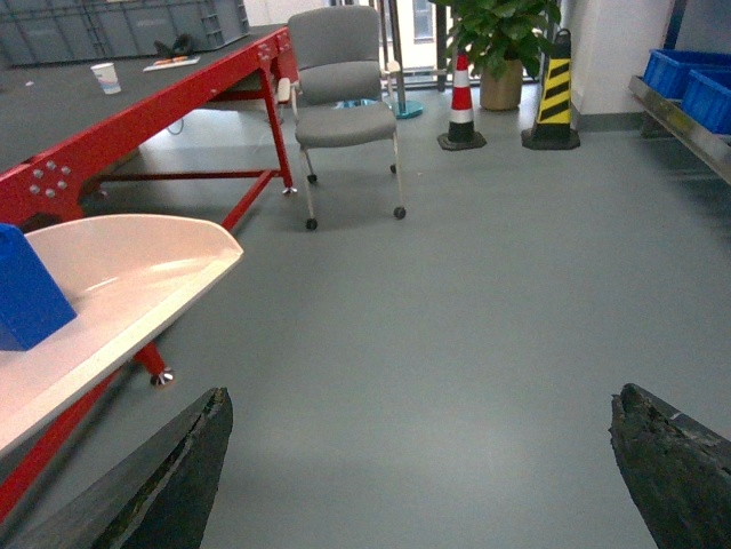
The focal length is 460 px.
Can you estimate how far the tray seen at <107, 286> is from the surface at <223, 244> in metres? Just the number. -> 0.10
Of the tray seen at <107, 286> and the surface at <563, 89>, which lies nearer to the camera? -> tray seen at <107, 286>
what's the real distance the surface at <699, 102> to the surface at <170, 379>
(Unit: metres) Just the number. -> 2.42
